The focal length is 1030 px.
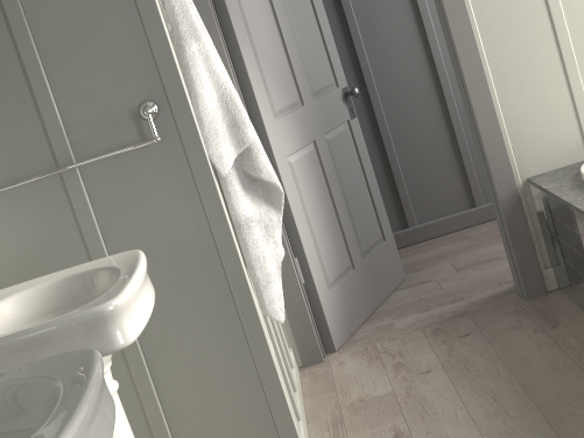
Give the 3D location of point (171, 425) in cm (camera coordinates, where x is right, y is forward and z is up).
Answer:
(-36, 310, -62)

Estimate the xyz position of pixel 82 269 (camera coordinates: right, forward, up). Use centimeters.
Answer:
(-55, 269, -13)

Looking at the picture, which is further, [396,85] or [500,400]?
[396,85]

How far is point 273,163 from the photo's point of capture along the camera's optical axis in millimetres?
4036

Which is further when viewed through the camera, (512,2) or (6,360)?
(512,2)

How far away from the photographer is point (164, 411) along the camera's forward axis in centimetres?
309

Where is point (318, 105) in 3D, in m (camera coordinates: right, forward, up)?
(0.11, 4.41, 0.49)

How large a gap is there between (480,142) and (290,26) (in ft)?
3.12

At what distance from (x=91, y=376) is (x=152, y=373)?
135 centimetres

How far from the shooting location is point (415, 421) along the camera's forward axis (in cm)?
336

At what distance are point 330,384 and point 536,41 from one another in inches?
59.8

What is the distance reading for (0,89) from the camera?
2882mm

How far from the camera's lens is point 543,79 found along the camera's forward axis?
3.98 meters

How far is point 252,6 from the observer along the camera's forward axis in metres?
4.07

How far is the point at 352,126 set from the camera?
466 centimetres

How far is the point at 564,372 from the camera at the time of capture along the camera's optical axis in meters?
3.38

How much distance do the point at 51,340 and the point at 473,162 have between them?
3517 millimetres

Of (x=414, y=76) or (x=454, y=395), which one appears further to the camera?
(x=414, y=76)

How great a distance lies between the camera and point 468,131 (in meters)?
5.32

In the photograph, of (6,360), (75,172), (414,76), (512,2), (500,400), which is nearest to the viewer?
(6,360)

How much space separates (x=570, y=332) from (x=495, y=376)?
365 mm

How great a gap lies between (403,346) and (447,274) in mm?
808

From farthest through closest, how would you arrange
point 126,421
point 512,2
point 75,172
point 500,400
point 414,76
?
point 414,76, point 512,2, point 500,400, point 75,172, point 126,421
